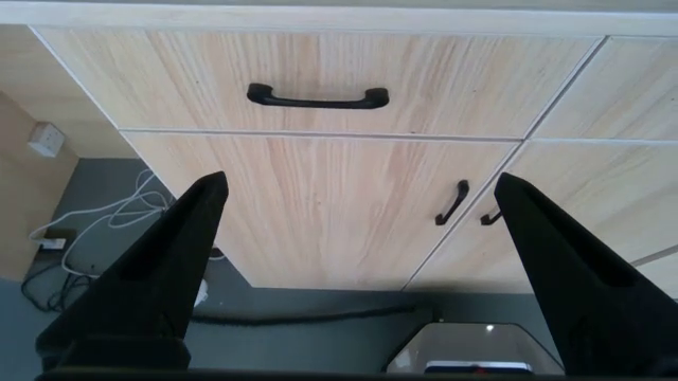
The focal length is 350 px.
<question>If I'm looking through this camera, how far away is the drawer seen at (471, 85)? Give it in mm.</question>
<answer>316 mm</answer>
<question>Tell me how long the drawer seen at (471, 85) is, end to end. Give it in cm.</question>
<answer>43.0 cm</answer>
